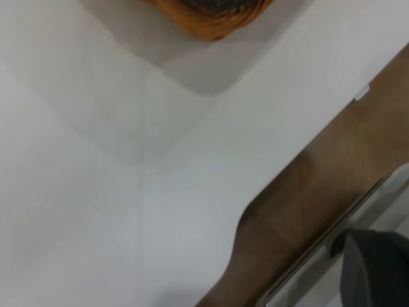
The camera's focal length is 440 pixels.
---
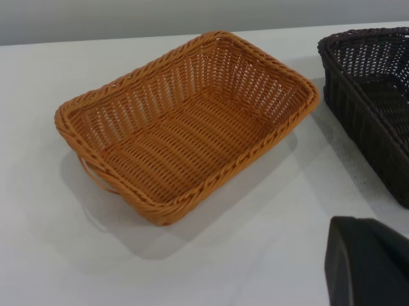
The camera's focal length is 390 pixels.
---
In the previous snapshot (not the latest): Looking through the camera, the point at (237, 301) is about 103.0 cm away.
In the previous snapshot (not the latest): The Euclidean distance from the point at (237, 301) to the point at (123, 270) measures 72.0 cm.
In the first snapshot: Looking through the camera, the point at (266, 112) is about 39.8 cm away.
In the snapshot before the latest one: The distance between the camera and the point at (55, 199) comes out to 38.8 cm.
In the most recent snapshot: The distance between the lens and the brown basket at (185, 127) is 59.4 cm.
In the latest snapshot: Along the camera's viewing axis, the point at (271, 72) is 58.3 cm out.
